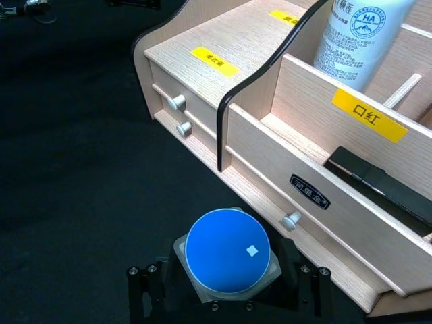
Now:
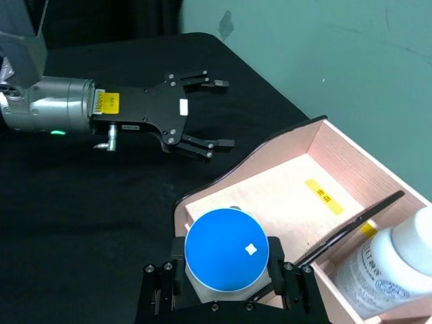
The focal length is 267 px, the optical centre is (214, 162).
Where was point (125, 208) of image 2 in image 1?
[91, 101]
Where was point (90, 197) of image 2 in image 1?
[51, 99]
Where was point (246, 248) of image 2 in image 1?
moved
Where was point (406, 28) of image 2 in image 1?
out of view
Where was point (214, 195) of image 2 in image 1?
[174, 38]
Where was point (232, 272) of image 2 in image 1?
moved
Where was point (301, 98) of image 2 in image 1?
out of view
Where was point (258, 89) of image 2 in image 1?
out of view
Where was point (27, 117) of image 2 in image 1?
out of view
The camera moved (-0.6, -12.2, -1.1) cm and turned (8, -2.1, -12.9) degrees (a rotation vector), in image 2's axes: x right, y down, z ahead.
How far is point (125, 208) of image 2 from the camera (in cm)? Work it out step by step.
In image 1: (91, 101)
Lens distortion: small
Without the rotation = (91, 101) rotated by (-8, 2.1, 12.9) degrees = (118, 116)
Shift in y = 116 - 208 = -92 px
Pixels from centre = 116 - 162 = -46 px
Depth = (focal length · move down - pixels from centre · move ahead) / shift = (267 · (-12.2) - (-46) · (-1.1)) / (-92) = (-3257.4 - 50.6) / (-92) = -3308 / (-92) = 36.0 cm
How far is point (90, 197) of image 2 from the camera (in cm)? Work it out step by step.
In image 1: (51, 99)
Lens distortion: small
Without the rotation = (51, 99) rotated by (-8, 2.1, 12.9) degrees = (82, 106)
Shift in y = 106 - 197 = -91 px
Pixels from centre = 106 - 162 = -56 px
Depth = (focal length · move down - pixels from centre · move ahead) / shift = (267 · (-12.2) - (-56) · (-1.1)) / (-91) = (-3257.4 - 61.6) / (-91) = -3319 / (-91) = 36.5 cm
